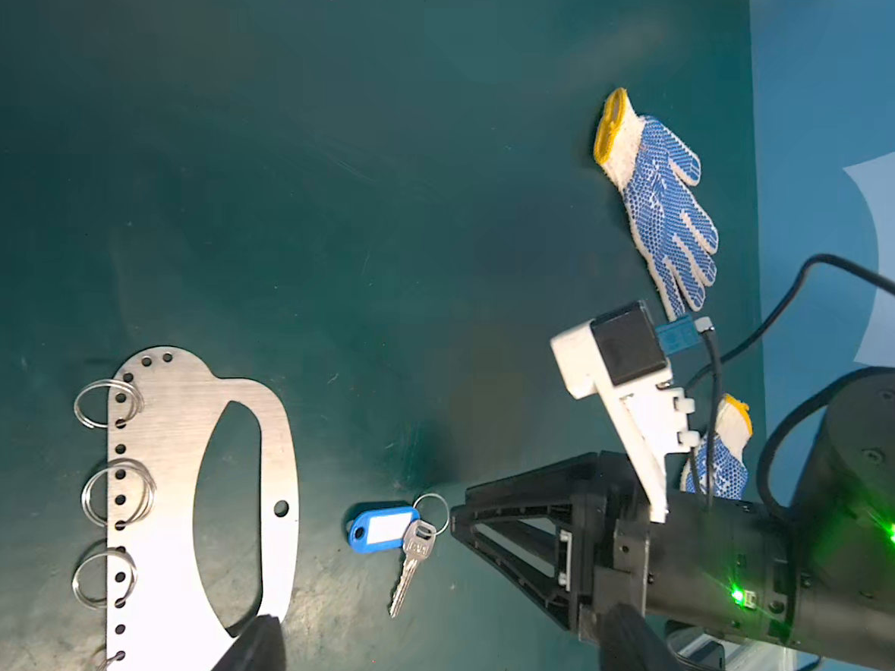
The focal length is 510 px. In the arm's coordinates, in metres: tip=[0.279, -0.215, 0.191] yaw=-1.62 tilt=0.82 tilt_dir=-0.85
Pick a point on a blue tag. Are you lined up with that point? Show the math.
Blue tag: pixel (375, 532)
Spot straight below the gripper: (192, 490)
Offset right in the picture ≈ 0.096 m
Offset up in the picture ≈ -0.032 m
Picture right, in the arm's axes = (cos(yaw), sin(yaw)) = (cos(-1.62), sin(-1.62)) = (-0.049, -0.999)
Picture up, in the arm's axes = (-sin(yaw), cos(yaw)) = (0.999, -0.049)
Move = offset right × picture right + offset up × picture up = 0.096 × (-0.049, -0.999) + (-0.032) × (0.999, -0.049) = (-0.037, -0.094) m
Target = tip + move = (0.279, -0.215) + (-0.037, -0.094) = (0.242, -0.309) m
Length of the move = √((-0.037)² + (-0.094)²) = 0.101 m
Lined up (within 0.02 m)? 0.101 ≥ 0.02, so no
